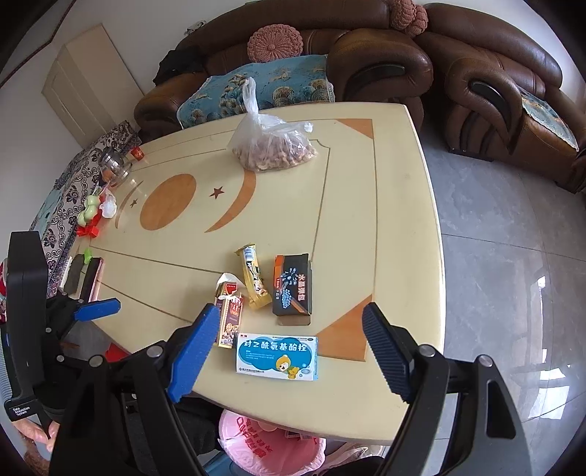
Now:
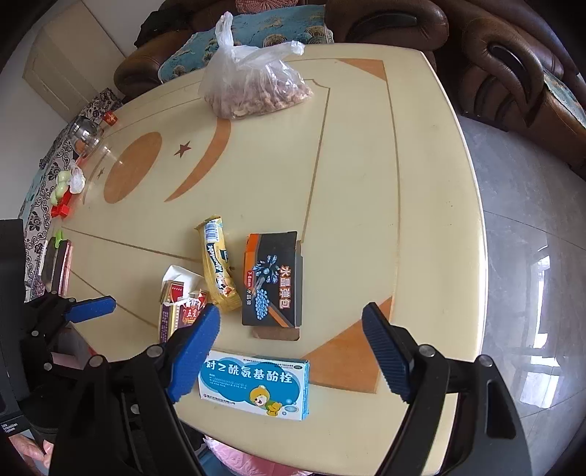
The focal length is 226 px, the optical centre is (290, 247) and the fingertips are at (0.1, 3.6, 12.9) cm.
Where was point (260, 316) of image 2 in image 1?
[285, 306]
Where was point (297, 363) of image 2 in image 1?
[309, 336]
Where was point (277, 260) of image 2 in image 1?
[296, 270]
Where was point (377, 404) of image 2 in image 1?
[366, 370]
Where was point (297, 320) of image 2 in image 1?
[309, 309]
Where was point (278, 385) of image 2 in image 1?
[296, 353]
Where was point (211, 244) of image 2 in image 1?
[249, 261]
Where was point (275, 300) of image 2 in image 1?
[295, 295]
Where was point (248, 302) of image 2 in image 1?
[277, 298]
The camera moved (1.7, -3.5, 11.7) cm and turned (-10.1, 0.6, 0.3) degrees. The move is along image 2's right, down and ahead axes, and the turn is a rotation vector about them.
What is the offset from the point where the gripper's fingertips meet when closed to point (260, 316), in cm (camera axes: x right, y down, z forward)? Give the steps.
Match in image 1: (285, 306)
Lens distortion: small
With the camera's turn undone = (285, 306) rotated by (10.1, -0.6, -0.3) degrees = (283, 265)
Shift in y = 265 - 316 = -51 px
Pixels from centre = 265 - 247 = 18 px
Depth = (focal length × move down - pixels from centre × move ahead) / shift = (226 × (-3.5) - 18 × 11.7) / (-51) = (-791 - 210.6) / (-51) = -1001.6 / (-51) = 19.6 cm
Right of the camera ≈ -2.6 cm
Down from the camera ≈ 6.3 cm
From the fingertips = (right, down, depth) - fingertips = (-2.6, 6.3, 19.6) - (0.1, 3.6, 12.9) = (-2.7, 2.7, 6.7) cm
If I closed now, would that point be between the fingertips? no
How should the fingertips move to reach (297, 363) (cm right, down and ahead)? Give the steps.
Match in image 1: (309, 336)
Lens distortion: small
With the camera's turn undone = (309, 336) rotated by (10.1, -0.6, -0.3) degrees = (306, 292)
Shift in y = 292 - 363 = -71 px
Pixels from centre = 292 - 247 = 45 px
Depth = (focal length × move down - pixels from centre × move ahead) / shift = (226 × (-3.5) - 45 × 11.7) / (-71) = (-791 - 526.5) / (-71) = -1317.5 / (-71) = 18.6 cm
Right of the camera ≈ 0.6 cm
Down from the camera ≈ 10.6 cm
From the fingertips = (right, down, depth) - fingertips = (0.6, 10.6, 18.6) - (0.1, 3.6, 12.9) = (0.5, 7.0, 5.7) cm
If I closed now, would that point be between the fingertips? no
